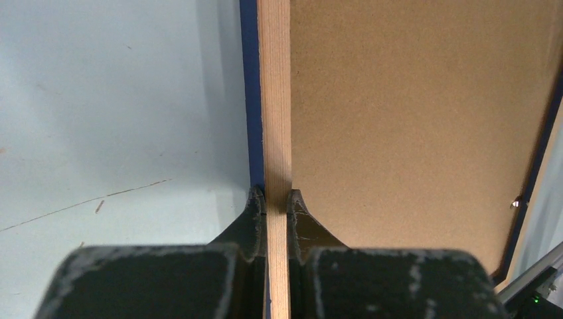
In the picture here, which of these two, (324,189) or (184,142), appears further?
(324,189)

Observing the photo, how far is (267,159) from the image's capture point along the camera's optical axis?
5.07 inches

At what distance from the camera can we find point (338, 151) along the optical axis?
171 millimetres

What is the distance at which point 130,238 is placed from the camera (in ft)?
0.43

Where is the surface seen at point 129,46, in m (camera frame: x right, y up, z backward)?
(-0.060, 0.044, -0.111)

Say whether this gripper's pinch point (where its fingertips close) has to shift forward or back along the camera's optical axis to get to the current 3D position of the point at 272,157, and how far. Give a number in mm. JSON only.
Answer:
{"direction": "back", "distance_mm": 20}

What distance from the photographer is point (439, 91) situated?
20.1cm

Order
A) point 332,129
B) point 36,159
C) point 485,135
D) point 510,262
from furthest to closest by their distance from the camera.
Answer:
point 510,262, point 485,135, point 332,129, point 36,159

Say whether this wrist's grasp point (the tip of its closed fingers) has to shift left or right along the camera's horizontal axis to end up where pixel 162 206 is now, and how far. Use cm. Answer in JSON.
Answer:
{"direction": "left", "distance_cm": 5.6}

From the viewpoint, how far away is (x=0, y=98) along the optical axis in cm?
9.7

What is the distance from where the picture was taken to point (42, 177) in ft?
0.36

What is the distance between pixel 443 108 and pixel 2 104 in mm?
242

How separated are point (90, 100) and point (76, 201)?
0.04m

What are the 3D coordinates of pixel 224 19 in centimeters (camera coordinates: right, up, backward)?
(-2.6, 6.2, -12.5)

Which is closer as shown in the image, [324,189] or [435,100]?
[324,189]

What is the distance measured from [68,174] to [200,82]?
0.07m

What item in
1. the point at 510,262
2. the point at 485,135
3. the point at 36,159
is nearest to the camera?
the point at 36,159

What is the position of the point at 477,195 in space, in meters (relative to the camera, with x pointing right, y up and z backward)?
(0.186, -0.034, -0.272)

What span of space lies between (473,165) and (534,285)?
0.40 m

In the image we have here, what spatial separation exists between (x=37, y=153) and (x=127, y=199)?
3.7 centimetres

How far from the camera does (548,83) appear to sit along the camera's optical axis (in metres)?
0.28

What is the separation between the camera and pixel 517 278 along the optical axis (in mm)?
439

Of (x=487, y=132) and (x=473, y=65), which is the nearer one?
(x=473, y=65)

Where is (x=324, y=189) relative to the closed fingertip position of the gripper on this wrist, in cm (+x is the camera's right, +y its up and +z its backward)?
(2.7, 0.1, -2.4)

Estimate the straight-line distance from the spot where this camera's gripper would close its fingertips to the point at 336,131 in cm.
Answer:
5.1

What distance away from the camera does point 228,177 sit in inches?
5.82

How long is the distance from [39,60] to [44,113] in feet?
0.06
